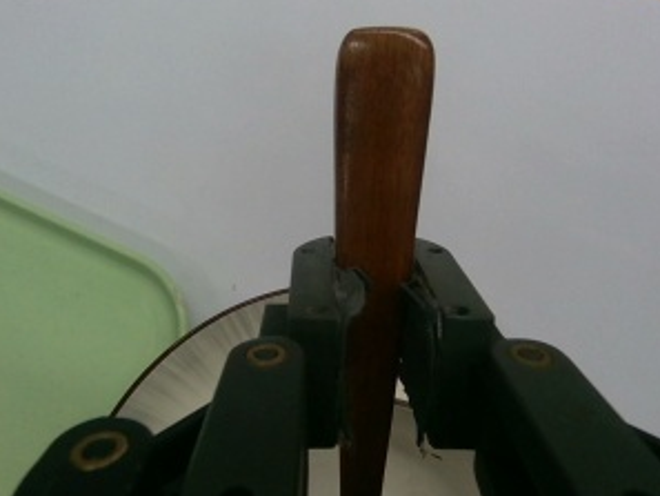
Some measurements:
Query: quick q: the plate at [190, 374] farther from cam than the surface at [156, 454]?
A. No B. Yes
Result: B. Yes
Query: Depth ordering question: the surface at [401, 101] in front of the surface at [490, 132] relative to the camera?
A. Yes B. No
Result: A. Yes
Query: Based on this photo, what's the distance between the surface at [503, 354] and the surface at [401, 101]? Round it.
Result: 4cm
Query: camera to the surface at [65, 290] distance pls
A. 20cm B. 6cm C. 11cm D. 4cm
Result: A. 20cm
